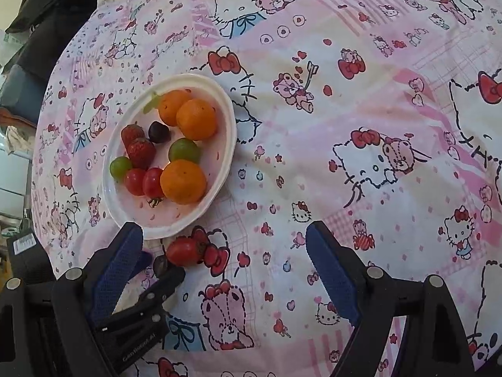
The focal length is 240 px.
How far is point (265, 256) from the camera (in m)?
0.176
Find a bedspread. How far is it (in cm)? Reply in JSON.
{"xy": [371, 43], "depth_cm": 17.0}
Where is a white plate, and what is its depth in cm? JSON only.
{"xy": [167, 218], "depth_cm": 24.3}
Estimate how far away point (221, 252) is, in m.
0.207
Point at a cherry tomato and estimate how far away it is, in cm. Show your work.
Pixel: (133, 180)
Edge pixels: (133, 194), (135, 168)
Apparent size = sqrt((135 - 133)**2 + (194 - 168)**2) = 26 px
Real size ~ 3.1 cm
Depth = focal length * real size / apparent size = 240 * 3.1 / 26 = 28.6 cm
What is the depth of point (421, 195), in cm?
12.2
